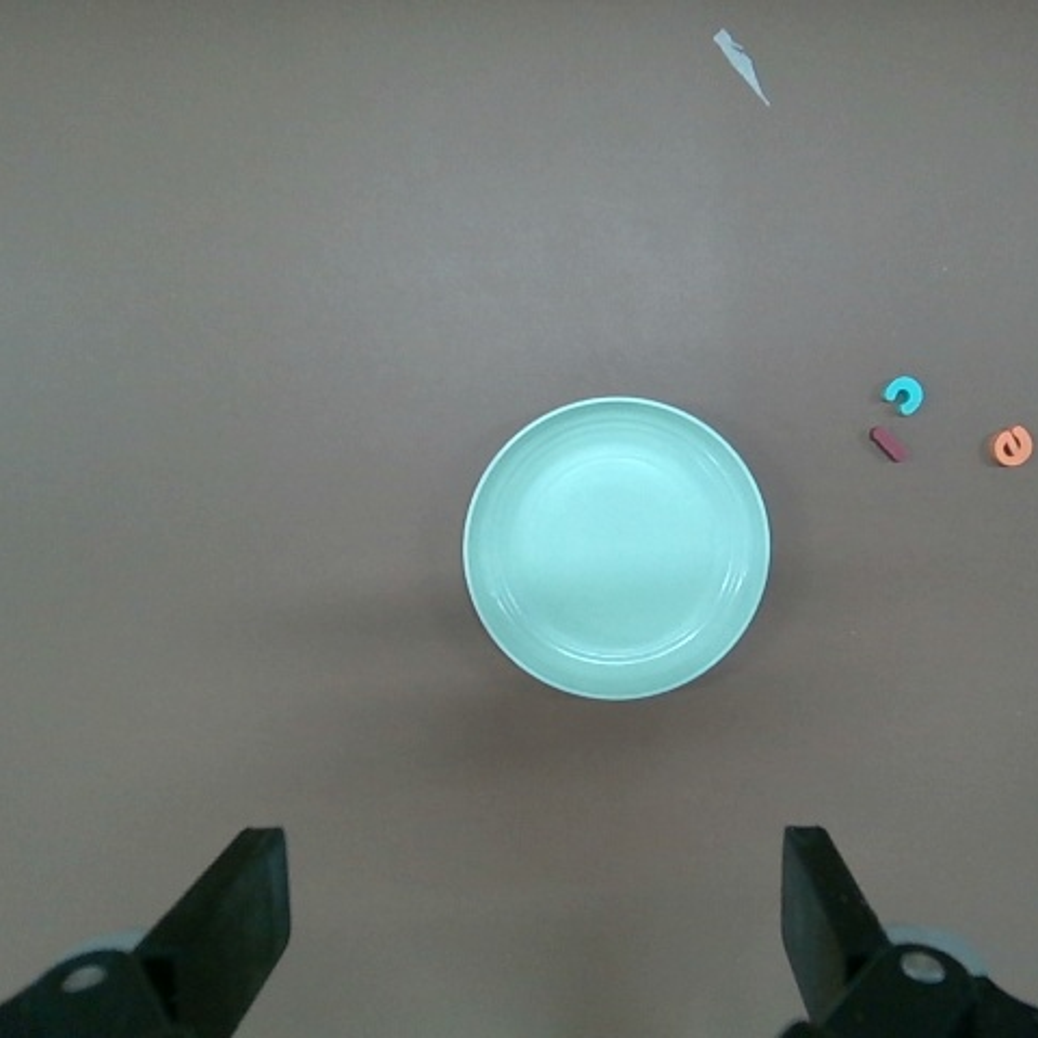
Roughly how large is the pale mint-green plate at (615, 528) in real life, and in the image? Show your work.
Real size ≈ 19.6 cm
Opposite edges: (463, 549), (768, 549)
Apparent size = 768 - 463 = 305 px
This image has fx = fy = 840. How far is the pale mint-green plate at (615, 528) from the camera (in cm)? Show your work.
Distance from the camera = focal length · real size / apparent size = 840 · 19.6 / 305 = 54.0 cm
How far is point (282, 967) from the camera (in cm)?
60.2
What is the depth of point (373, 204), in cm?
53.0
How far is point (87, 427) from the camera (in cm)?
54.6
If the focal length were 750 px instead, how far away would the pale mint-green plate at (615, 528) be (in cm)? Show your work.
Distance from the camera = focal length · real size / apparent size = 750 · 19.6 / 305 = 48.2 cm
